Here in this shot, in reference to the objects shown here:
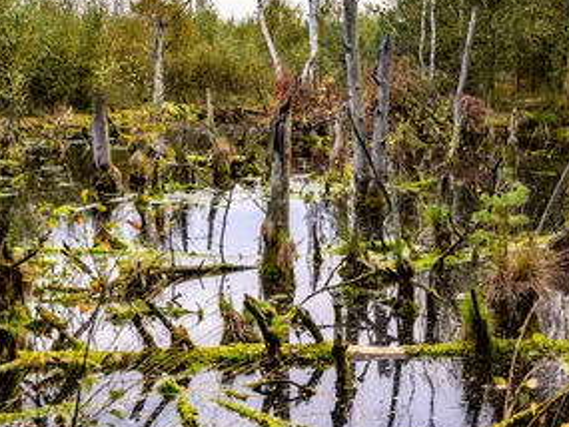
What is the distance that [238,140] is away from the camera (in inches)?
1013

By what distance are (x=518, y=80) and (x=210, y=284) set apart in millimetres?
23956

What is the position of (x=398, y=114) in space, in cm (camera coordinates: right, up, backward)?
(314, 272, -2450)

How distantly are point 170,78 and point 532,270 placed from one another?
3268 centimetres

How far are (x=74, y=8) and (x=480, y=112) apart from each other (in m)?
19.6

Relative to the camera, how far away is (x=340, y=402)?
6495 millimetres

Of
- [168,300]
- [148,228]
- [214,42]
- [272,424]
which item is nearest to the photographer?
[272,424]

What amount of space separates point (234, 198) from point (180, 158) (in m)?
6.36

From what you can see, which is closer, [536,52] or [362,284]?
[362,284]

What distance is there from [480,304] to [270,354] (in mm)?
1793

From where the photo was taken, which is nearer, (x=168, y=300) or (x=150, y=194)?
(x=168, y=300)

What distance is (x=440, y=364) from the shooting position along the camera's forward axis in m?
7.27

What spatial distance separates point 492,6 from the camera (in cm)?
2954

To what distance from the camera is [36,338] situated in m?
7.93

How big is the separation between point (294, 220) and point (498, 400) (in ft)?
26.4

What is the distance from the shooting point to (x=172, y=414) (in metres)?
6.42

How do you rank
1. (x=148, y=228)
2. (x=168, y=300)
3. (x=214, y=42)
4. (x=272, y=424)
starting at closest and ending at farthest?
(x=272, y=424) < (x=168, y=300) < (x=148, y=228) < (x=214, y=42)

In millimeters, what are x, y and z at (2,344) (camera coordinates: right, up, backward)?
(-2013, -932, -6607)

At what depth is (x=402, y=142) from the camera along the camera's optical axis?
21797 mm

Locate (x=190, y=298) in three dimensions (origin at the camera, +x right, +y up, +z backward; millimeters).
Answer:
(-965, -873, -9422)

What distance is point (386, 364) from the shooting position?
24.1 ft

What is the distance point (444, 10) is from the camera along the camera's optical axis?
29.8 m

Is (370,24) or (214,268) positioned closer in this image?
(214,268)
